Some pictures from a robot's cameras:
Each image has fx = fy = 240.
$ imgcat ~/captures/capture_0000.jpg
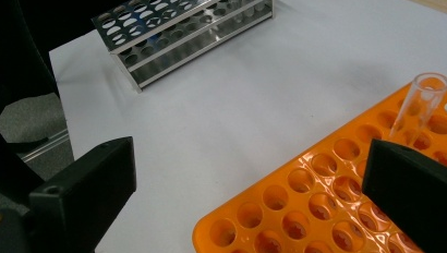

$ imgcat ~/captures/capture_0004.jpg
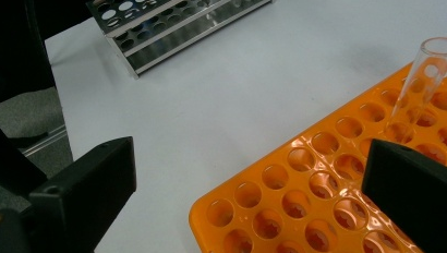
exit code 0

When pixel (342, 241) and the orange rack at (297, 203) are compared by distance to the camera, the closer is pixel (342, 241).
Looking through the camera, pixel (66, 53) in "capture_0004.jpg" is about 40.0 cm away.
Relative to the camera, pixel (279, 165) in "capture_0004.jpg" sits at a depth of 16.9 cm.
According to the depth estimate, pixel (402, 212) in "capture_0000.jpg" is 7.3 cm from the camera.
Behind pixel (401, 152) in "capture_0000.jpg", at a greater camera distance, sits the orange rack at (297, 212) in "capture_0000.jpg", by 8.8 cm.
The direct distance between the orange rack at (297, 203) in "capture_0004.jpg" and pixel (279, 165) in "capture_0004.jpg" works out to 2.8 cm.
